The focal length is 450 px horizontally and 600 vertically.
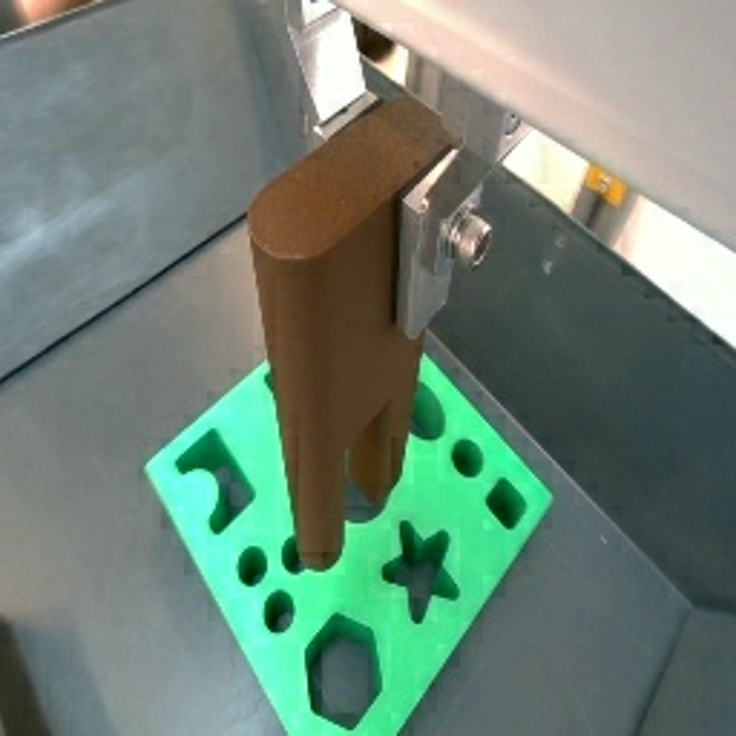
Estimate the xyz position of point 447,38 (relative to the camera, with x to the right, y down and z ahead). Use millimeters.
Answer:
(15, -44, 79)

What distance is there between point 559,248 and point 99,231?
44.5 centimetres

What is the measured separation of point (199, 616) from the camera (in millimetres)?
347

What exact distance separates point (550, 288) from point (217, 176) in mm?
383

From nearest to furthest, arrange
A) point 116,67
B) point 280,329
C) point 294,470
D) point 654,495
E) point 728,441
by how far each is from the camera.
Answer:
1. point 280,329
2. point 294,470
3. point 728,441
4. point 654,495
5. point 116,67

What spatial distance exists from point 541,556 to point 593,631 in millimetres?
55

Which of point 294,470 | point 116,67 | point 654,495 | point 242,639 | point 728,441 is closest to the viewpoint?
point 294,470

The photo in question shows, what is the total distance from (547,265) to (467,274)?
0.261ft

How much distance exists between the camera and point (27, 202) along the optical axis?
16.70 inches

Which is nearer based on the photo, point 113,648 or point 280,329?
point 280,329

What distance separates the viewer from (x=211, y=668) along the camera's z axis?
33.2 cm

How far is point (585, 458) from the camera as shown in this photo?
0.403 m

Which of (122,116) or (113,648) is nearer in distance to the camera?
(113,648)

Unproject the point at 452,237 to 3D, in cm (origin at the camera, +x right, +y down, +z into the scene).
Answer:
(2.4, -2.5, 11.5)

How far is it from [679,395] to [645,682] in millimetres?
169

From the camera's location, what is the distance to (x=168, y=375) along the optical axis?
442 millimetres

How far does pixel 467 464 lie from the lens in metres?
0.389

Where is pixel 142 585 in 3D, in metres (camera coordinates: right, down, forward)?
(-0.173, 0.130, 0.355)

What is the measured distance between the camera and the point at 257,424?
1.205ft

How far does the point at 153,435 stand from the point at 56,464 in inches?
3.28

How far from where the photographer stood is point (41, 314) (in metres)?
0.441

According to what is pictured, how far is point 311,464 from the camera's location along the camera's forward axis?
0.503ft

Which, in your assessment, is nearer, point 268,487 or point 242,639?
point 242,639
